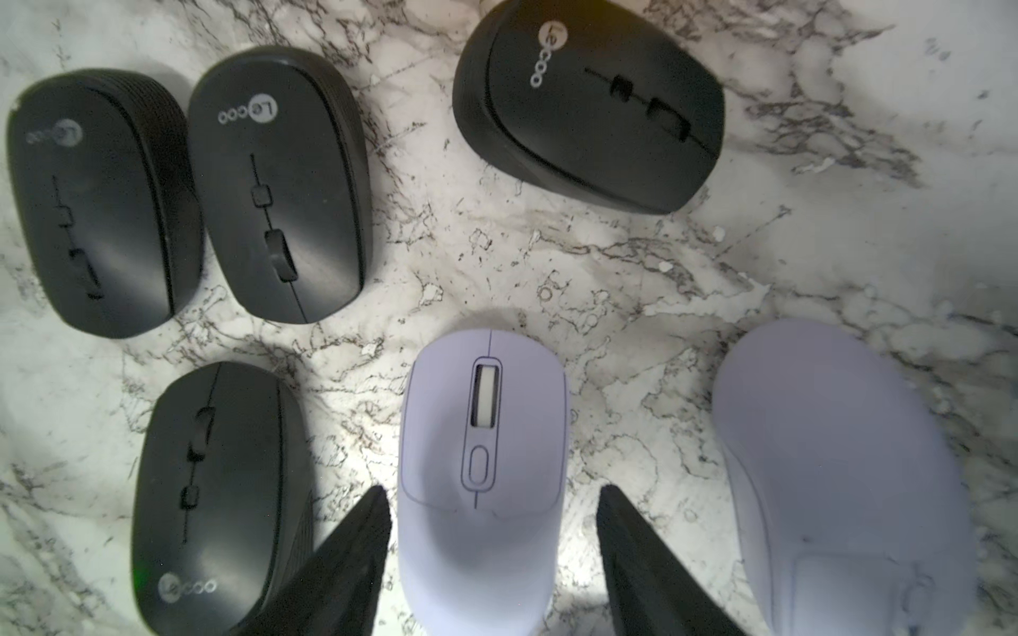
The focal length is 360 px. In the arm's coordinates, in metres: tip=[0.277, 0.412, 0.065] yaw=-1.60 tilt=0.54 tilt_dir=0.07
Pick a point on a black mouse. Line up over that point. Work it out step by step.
Black mouse: pixel (588, 109)
Spot straight below the gripper: (501, 495)
Offset right in the picture ~ 0.027 m
Offset up in the picture ~ 0.113 m
Picture right, in the arm's axes = (cos(yaw), sin(yaw)) = (cos(-1.60), sin(-1.60)) = (-0.029, -1.000)
Picture up, in the arm's axes = (-sin(yaw), cos(yaw)) = (1.000, -0.029)
Move = offset right * picture right + offset up * picture up = 0.027 * (-0.029, -1.000) + 0.113 * (1.000, -0.029) = (0.112, -0.030) m
Goal = tip + move = (0.277, 0.412) + (0.112, -0.030) = (0.389, 0.382) m
Distance to move = sqrt(0.112**2 + (-0.030)**2) = 0.116 m
Already lined up (within 0.02 m)? 0.116 >= 0.02, so no
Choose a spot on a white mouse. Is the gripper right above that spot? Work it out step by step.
White mouse: pixel (485, 400)
Spot straight below the gripper: (501, 495)
Offset right in the picture ~ -0.006 m
Offset up in the picture ~ 0.025 m
Picture right, in the arm's axes = (cos(yaw), sin(yaw)) = (cos(-1.60), sin(-1.60)) = (-0.029, -1.000)
Picture up, in the arm's axes = (-sin(yaw), cos(yaw)) = (1.000, -0.029)
Move = offset right * picture right + offset up * picture up = -0.006 * (-0.029, -1.000) + 0.025 * (1.000, -0.029) = (0.025, 0.005) m
Goal = tip + move = (0.277, 0.412) + (0.025, 0.005) = (0.302, 0.417) m
Distance to move = sqrt(0.025**2 + 0.005**2) = 0.025 m
Lined up (within 0.02 m)? 0.025 >= 0.02, so no
